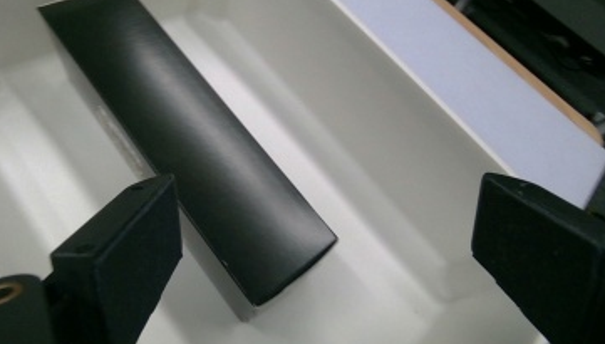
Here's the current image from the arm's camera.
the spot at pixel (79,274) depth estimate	60 mm
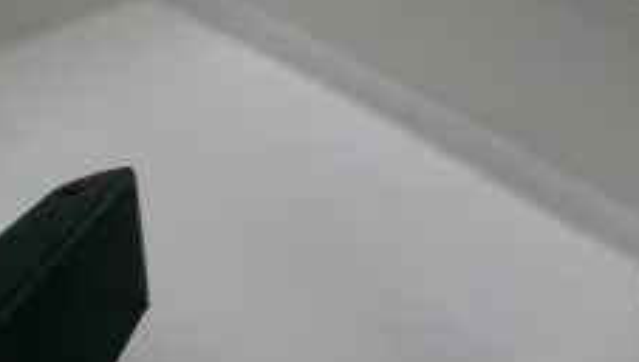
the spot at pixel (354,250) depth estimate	209 mm
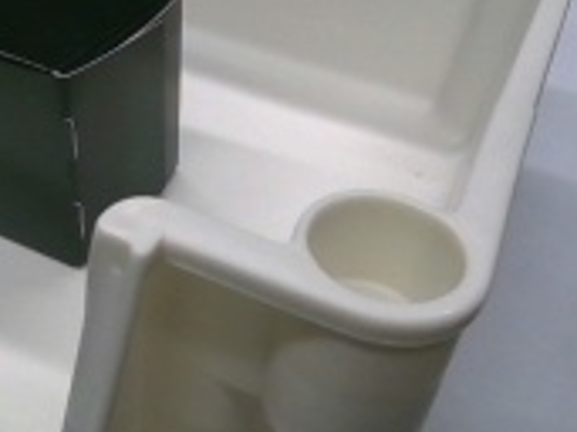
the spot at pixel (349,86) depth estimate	260 mm
